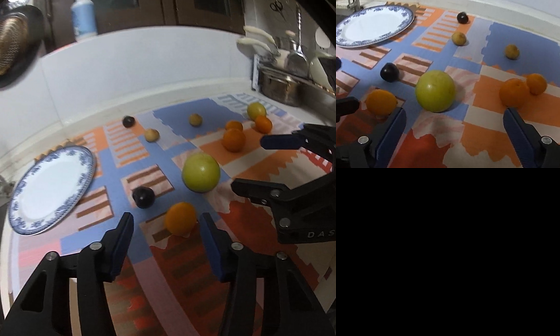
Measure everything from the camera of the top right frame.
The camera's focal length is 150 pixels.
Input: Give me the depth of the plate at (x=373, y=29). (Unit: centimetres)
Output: 31.4
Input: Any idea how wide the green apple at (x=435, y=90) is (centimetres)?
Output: 4.7
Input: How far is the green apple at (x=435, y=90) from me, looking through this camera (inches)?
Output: 6.3
